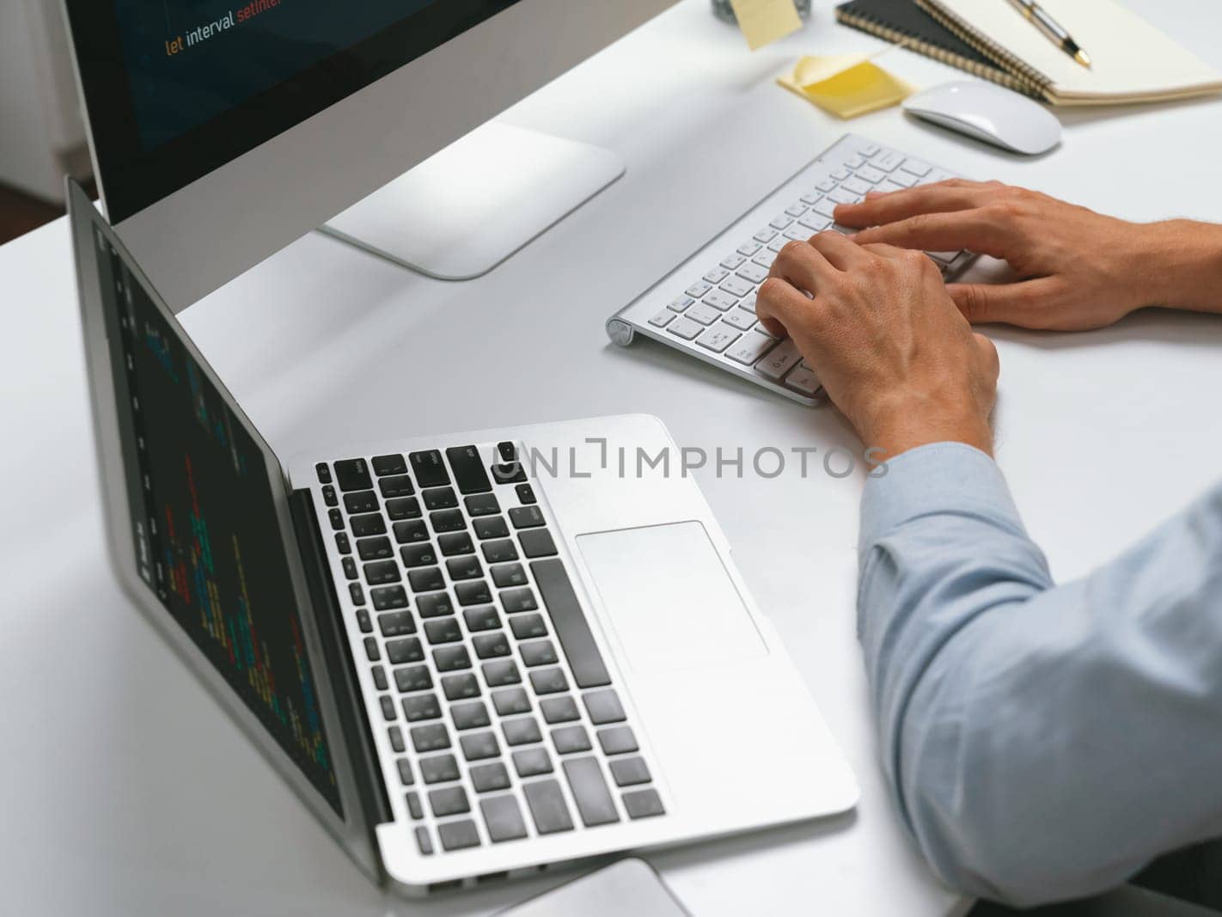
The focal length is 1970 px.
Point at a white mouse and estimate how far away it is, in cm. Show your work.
Pixel: (987, 114)
Edges: (909, 96), (1059, 133)
Apparent size = sqrt((1059 - 909)**2 + (133 - 96)**2) = 154 px
Real size ~ 11.0 cm
Depth = focal length * real size / apparent size = 1970 * 11.0 / 154 = 140.7 cm
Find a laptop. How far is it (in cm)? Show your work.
Pixel: (447, 618)
Edges: (95, 425), (843, 810)
Apparent size = sqrt((843 - 95)**2 + (810 - 425)**2) = 841 px
Real size ~ 40.0 cm
Depth = focal length * real size / apparent size = 1970 * 40.0 / 841 = 93.7 cm
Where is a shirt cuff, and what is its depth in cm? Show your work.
Pixel: (935, 490)
Edges: (861, 501), (1005, 481)
Apparent size = sqrt((1005 - 861)**2 + (501 - 481)**2) = 145 px
Real size ~ 7.5 cm
Depth = focal length * real size / apparent size = 1970 * 7.5 / 145 = 101.9 cm
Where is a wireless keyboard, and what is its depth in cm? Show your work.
Pixel: (747, 260)
Edges: (618, 343), (904, 153)
Apparent size = sqrt((904 - 618)**2 + (343 - 153)**2) = 343 px
Real size ~ 20.9 cm
Depth = focal length * real size / apparent size = 1970 * 20.9 / 343 = 120.0 cm
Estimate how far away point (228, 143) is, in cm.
106.8
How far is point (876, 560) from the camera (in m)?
0.996
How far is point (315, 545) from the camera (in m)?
1.007
